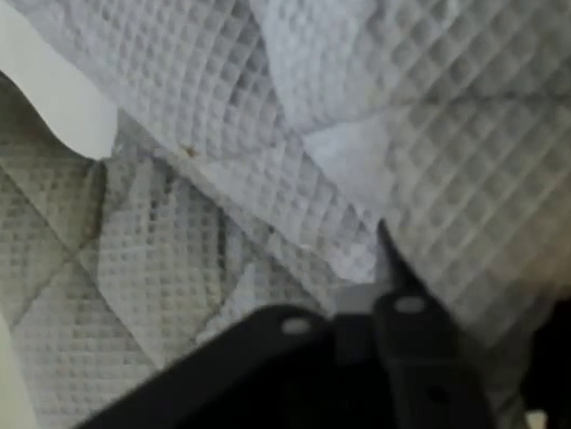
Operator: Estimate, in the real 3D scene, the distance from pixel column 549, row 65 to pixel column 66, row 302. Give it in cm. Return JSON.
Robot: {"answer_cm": 14.5}
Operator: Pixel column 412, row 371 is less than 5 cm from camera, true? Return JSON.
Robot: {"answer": false}
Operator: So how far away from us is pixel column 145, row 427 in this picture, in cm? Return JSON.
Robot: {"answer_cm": 9.8}
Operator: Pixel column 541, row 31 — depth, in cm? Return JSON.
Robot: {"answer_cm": 13.7}
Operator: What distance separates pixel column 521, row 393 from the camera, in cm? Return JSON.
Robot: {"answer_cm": 12.9}
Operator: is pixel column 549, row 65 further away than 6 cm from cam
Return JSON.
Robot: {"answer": true}
